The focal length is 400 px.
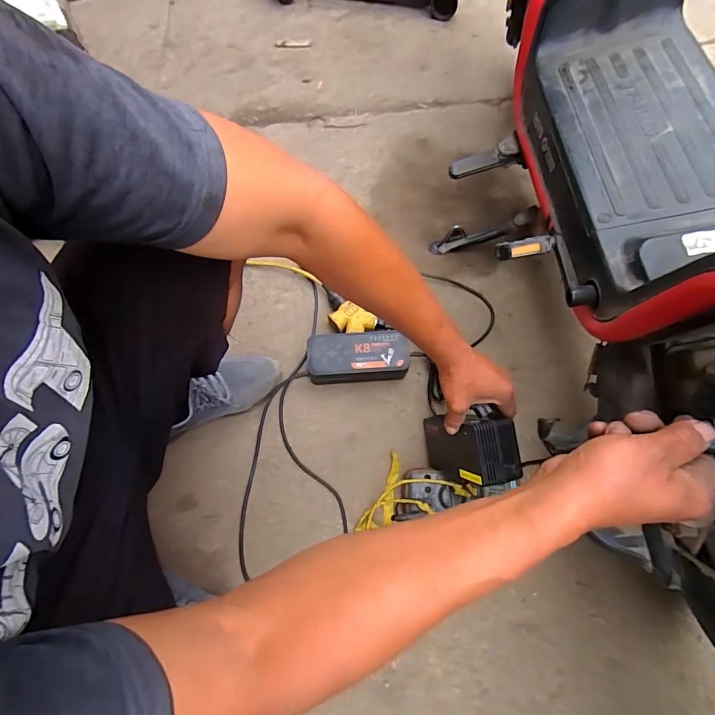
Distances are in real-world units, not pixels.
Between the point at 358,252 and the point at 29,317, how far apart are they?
23.5cm

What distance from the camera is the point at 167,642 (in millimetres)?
237

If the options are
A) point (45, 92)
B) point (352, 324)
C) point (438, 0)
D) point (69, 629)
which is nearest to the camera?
point (45, 92)

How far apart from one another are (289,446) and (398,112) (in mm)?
821

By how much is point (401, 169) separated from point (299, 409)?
22.90 inches

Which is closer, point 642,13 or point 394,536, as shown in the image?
point 394,536

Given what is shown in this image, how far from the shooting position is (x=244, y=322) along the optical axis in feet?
2.450

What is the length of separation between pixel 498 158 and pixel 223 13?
35.11 inches

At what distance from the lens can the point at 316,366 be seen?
2.181 ft

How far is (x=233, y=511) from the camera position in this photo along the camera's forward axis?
24.89 inches

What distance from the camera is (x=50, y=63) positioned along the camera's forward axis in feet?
0.596

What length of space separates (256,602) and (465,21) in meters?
1.401

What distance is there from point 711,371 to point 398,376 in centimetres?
43.0

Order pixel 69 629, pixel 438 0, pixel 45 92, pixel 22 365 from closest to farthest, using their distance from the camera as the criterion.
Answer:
pixel 45 92 → pixel 69 629 → pixel 22 365 → pixel 438 0

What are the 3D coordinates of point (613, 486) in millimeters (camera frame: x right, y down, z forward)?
(171, 86, 265)

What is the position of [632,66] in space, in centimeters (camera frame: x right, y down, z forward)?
(39.3, -41.5, 56.5)

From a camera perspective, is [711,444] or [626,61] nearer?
[711,444]

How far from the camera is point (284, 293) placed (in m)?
0.771

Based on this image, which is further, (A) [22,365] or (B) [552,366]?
(B) [552,366]

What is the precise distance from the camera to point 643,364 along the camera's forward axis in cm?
48.6

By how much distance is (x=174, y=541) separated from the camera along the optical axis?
0.610 m

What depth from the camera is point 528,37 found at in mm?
627

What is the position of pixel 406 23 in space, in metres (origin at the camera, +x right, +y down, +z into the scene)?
(0.133, -0.911, 1.079)
